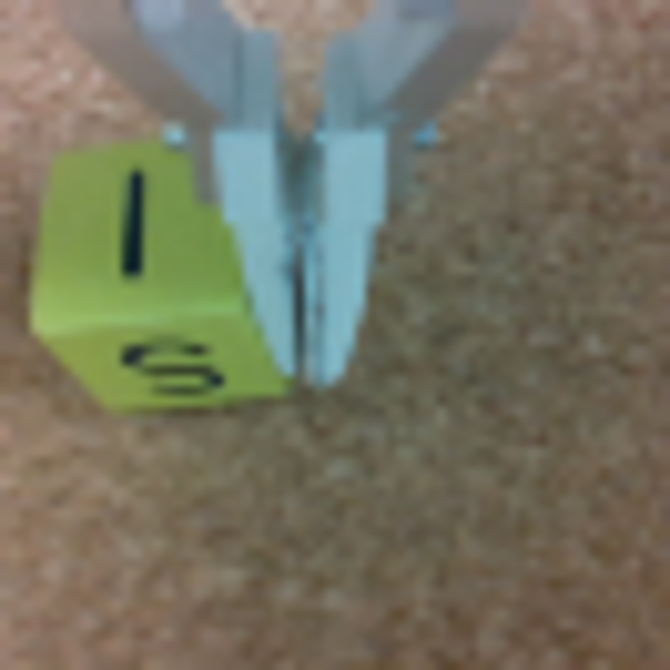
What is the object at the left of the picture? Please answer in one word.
Block
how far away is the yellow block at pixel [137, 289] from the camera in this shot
7.0 inches
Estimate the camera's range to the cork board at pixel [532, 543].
7.2 inches
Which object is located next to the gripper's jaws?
The green lettered block
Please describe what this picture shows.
A robotic gripper with its pale jaws nearly closed is positioned beside a green lettered block on a speckled brown surface.
